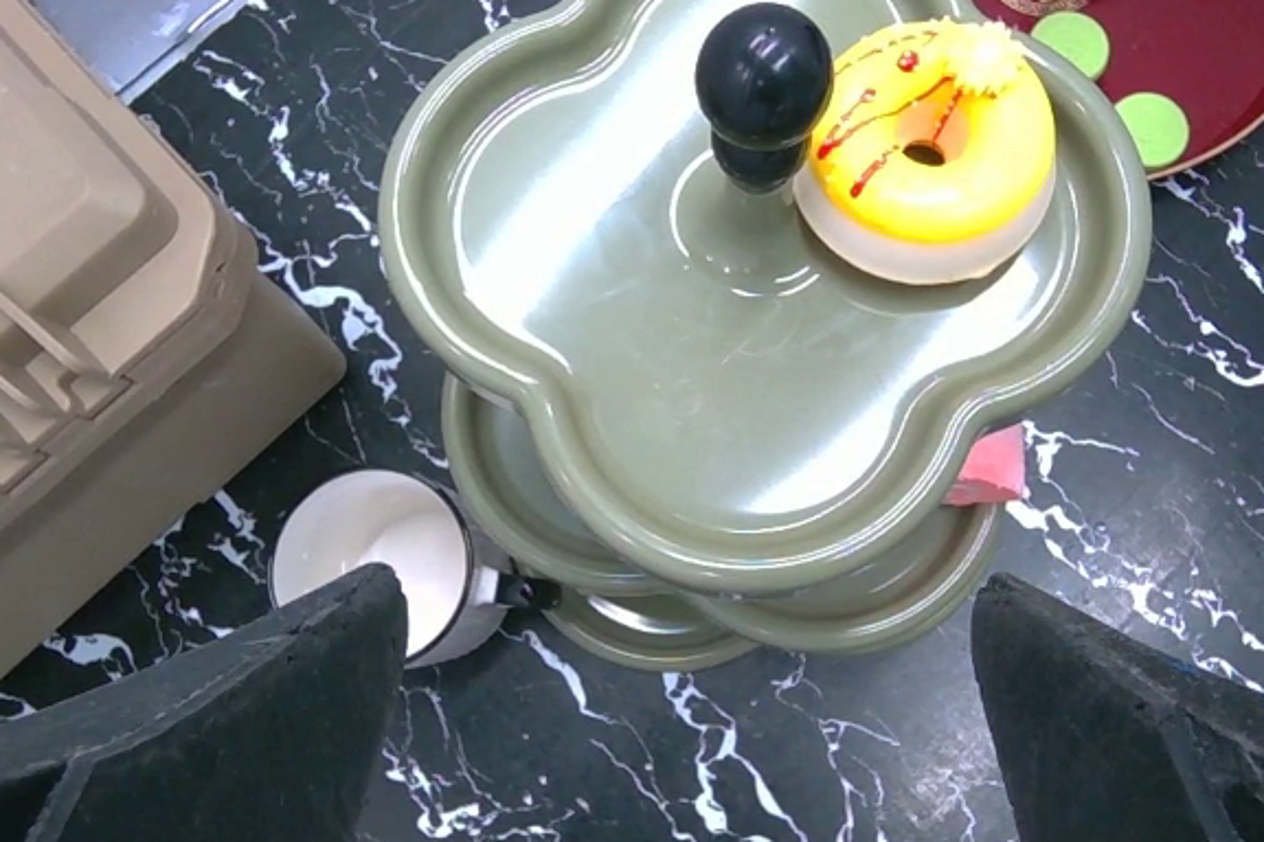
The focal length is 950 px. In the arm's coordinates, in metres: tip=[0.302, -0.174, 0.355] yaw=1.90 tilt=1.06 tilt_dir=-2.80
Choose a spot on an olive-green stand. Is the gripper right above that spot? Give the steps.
Olive-green stand: pixel (622, 305)
Where the gripper would land: (700, 616)
Offset right in the image ~ -0.020 m
Offset up in the image ~ 0.081 m
Image right, in the arm's axes = (cos(yaw), sin(yaw)) = (cos(1.90), sin(1.90)) = (-0.323, 0.946)
Image up, in the arm's axes = (-sin(yaw), cos(yaw)) = (-0.946, -0.323)
Move = offset right * image right + offset up * image up = -0.020 * (-0.323, 0.946) + 0.081 * (-0.946, -0.323) = (-0.070, -0.045) m
New position = tip + move = (0.302, -0.174) + (-0.070, -0.045) = (0.232, -0.219) m
Length of the move = sqrt((-0.070)**2 + (-0.045)**2) = 0.083 m
Lined up (within 0.02 m)? 0.083 >= 0.02, so no
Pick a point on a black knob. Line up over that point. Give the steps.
Black knob: pixel (762, 73)
Where the gripper would land: (700, 616)
Offset right in the image ~ 0.015 m
Offset up in the image ~ 0.102 m
Image right, in the arm's axes = (cos(yaw), sin(yaw)) = (cos(1.90), sin(1.90)) = (-0.323, 0.946)
Image up, in the arm's axes = (-sin(yaw), cos(yaw)) = (-0.946, -0.323)
Move = offset right * image right + offset up * image up = 0.015 * (-0.323, 0.946) + 0.102 * (-0.946, -0.323) = (-0.101, -0.019) m
New position = tip + move = (0.302, -0.174) + (-0.101, -0.019) = (0.201, -0.193) m
Length of the move = sqrt((-0.101)**2 + (-0.019)**2) = 0.103 m
Lined up before moving (within 0.02 m)? 0.103 >= 0.02, so no
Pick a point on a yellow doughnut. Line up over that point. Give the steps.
Yellow doughnut: pixel (929, 141)
Where the gripper would land: (700, 616)
Offset right in the image ~ 0.060 m
Offset up in the image ~ 0.116 m
Image right, in the arm's axes = (cos(yaw), sin(yaw)) = (cos(1.90), sin(1.90)) = (-0.323, 0.946)
Image up, in the arm's axes = (-sin(yaw), cos(yaw)) = (-0.946, -0.323)
Move = offset right * image right + offset up * image up = 0.060 * (-0.323, 0.946) + 0.116 * (-0.946, -0.323) = (-0.129, 0.019) m
New position = tip + move = (0.302, -0.174) + (-0.129, 0.019) = (0.173, -0.155) m
Length of the move = sqrt((-0.129)**2 + 0.019**2) = 0.130 m
Lined up before moving (within 0.02 m)? 0.130 >= 0.02, so no
